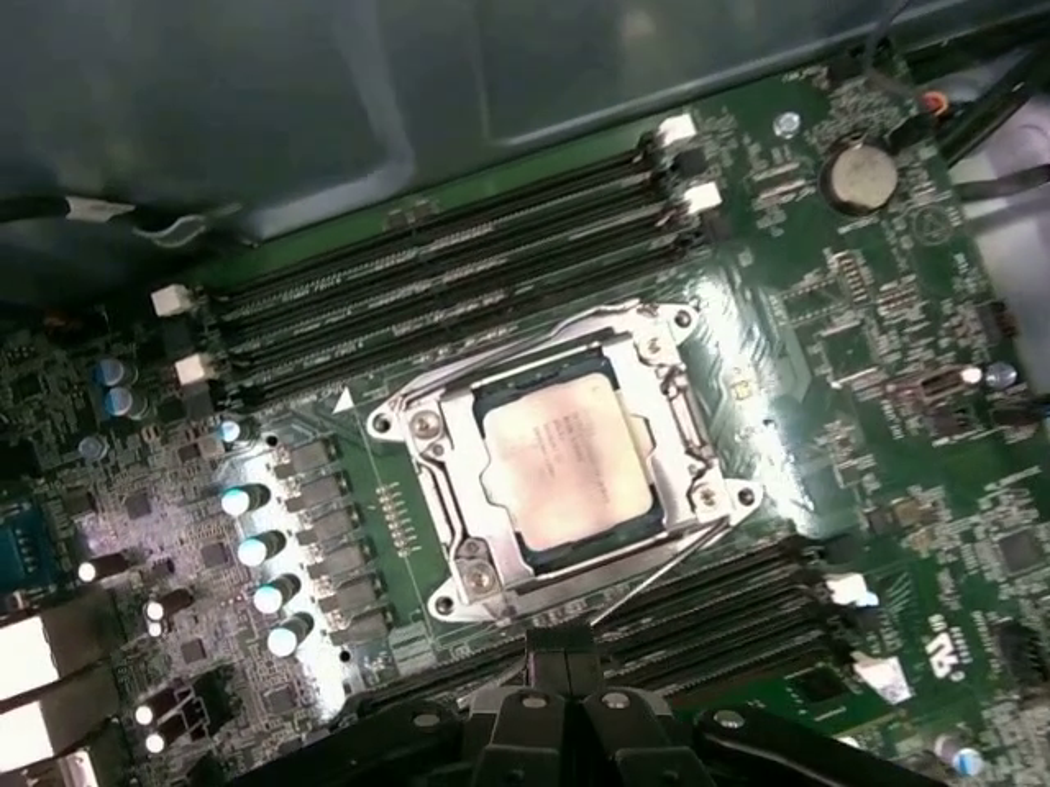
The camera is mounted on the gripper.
How wide is the chip at (566, 471) from the gripper's point of view, in centimetres? Number only. -> 4.4
Tell me how far into the scene the chip at (566, 471) sits, measured from the camera. Measure in centimetres. Number only. -> 18.4
Depth to the motherboard, please. Measure in centimetres. Number only. -> 18.9
How far is the motherboard at (668, 377) away from the chip at (566, 471), in centimetres? Number only. -> 4.0
